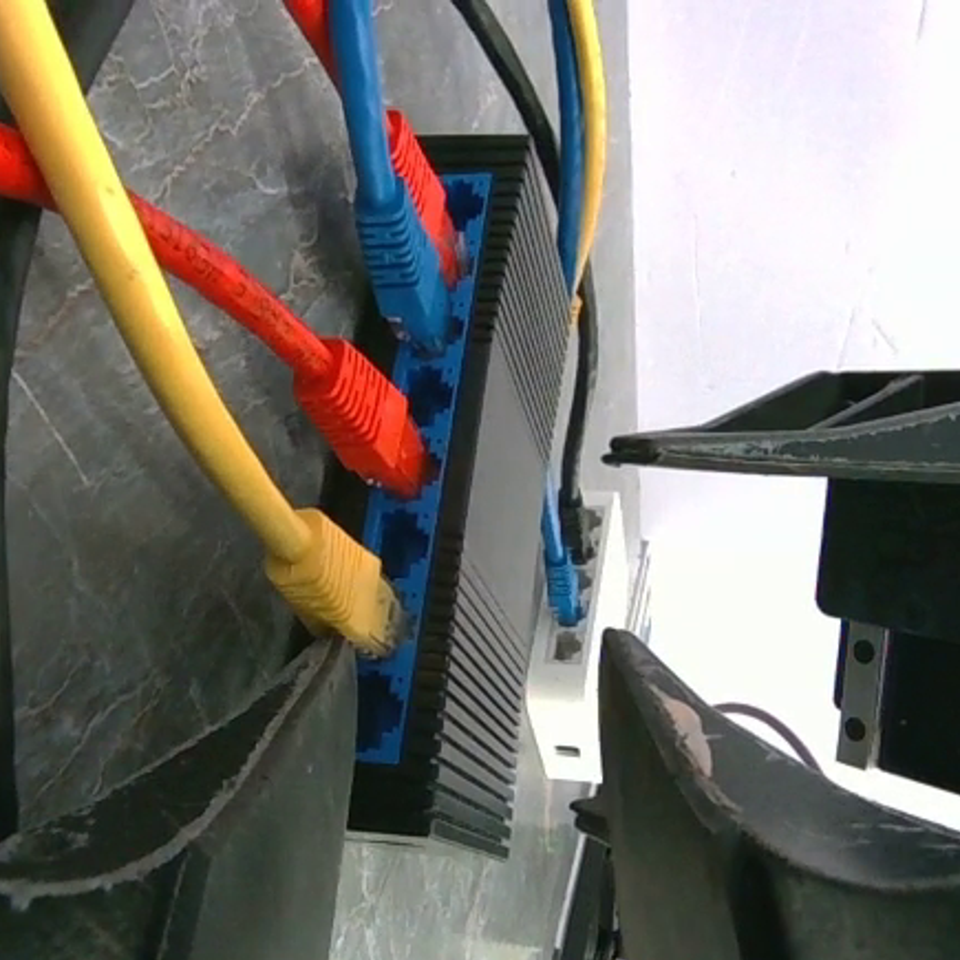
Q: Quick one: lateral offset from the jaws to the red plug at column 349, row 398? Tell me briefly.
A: From here, 0.7 inches to the left.
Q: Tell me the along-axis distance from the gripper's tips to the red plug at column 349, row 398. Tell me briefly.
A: Approximately 1.2 inches.
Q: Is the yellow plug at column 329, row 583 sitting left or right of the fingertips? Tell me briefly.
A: The yellow plug at column 329, row 583? left.
